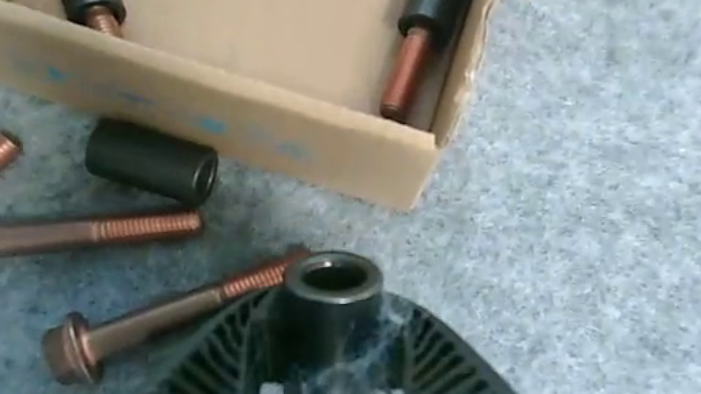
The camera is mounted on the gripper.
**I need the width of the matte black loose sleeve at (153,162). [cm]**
roughly 1.8 centimeters

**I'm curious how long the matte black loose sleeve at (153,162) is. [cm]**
It measures roughly 3.8 centimeters.

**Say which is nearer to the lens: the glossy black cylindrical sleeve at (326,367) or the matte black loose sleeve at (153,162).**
I'd say the glossy black cylindrical sleeve.

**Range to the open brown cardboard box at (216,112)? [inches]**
Roughly 6.4 inches from the viewpoint.

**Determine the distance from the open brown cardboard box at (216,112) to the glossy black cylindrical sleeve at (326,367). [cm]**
8.2 centimeters or so.

